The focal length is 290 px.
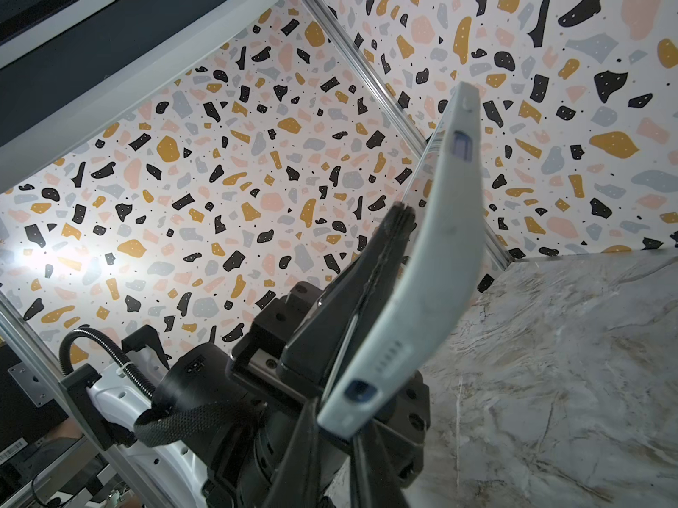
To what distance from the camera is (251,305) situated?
0.734m

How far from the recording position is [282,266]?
0.755 meters

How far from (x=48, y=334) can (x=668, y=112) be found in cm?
119.6

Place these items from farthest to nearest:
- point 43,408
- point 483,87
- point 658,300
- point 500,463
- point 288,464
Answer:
1. point 43,408
2. point 483,87
3. point 658,300
4. point 500,463
5. point 288,464

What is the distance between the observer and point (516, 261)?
0.788 meters

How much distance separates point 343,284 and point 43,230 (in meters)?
0.887

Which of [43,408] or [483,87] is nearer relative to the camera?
[483,87]

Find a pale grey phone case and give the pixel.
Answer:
(431, 271)

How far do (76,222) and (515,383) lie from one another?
3.217 ft

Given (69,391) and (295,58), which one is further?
(295,58)

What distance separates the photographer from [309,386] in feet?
0.405

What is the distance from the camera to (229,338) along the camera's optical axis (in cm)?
71.7

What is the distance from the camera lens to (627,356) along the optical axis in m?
0.379

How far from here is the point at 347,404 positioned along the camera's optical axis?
0.068m

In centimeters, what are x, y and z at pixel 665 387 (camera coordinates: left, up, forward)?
(-36.6, -14.0, 32.5)

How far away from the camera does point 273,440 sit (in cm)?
15.2

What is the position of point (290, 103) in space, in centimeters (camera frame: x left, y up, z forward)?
(13.5, 39.1, 78.8)

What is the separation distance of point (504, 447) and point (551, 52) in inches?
22.14
